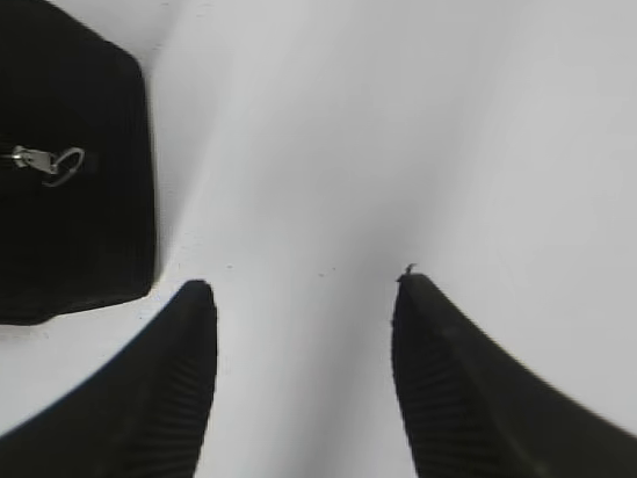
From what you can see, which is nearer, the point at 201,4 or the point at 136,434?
the point at 136,434

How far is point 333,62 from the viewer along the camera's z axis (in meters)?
0.411

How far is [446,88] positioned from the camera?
42.2cm

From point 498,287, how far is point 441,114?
13.9cm

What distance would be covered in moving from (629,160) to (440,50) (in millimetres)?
170

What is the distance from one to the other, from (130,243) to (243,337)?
0.353 feet

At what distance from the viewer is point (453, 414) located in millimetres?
84

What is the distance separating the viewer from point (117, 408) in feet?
0.241

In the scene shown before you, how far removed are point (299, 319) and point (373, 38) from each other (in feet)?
0.705

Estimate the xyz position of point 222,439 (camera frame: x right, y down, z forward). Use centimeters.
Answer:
(-7.1, 14.8, 43.2)

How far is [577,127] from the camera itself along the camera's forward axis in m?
0.435

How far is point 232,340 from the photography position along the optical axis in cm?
42.6

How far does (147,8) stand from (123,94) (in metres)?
0.065

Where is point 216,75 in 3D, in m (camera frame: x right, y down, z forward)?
(-0.074, -0.118, 0.404)

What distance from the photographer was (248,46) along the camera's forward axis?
404 mm

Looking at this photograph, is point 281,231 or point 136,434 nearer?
point 136,434

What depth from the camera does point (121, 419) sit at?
0.234 ft

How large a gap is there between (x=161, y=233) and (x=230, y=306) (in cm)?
7.3

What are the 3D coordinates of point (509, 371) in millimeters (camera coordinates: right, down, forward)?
(28, 19, 84)

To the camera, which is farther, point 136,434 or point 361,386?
point 361,386

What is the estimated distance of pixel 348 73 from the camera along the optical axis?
0.413m
